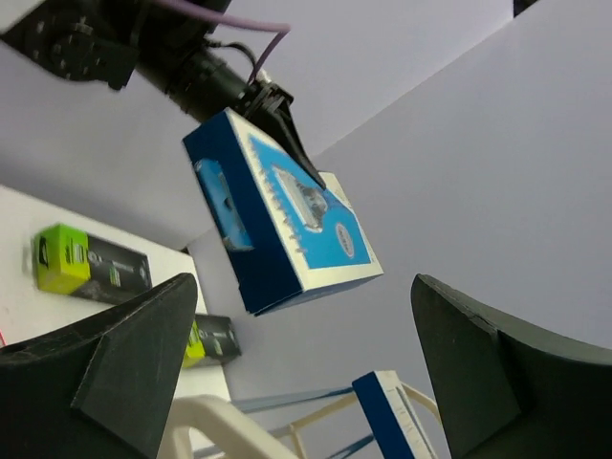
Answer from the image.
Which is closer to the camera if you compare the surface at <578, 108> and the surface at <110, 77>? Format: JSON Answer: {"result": "surface at <110, 77>"}
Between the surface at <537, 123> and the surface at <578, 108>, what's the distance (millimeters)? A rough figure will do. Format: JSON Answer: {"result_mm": 67}
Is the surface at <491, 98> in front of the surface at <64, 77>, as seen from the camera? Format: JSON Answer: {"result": false}
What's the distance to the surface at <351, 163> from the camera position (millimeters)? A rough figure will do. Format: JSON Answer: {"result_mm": 874}
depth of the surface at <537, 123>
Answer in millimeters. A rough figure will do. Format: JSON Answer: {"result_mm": 710}
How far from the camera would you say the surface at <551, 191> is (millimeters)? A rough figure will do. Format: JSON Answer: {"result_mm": 667}
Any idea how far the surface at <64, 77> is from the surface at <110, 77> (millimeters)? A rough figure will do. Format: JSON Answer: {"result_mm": 31}
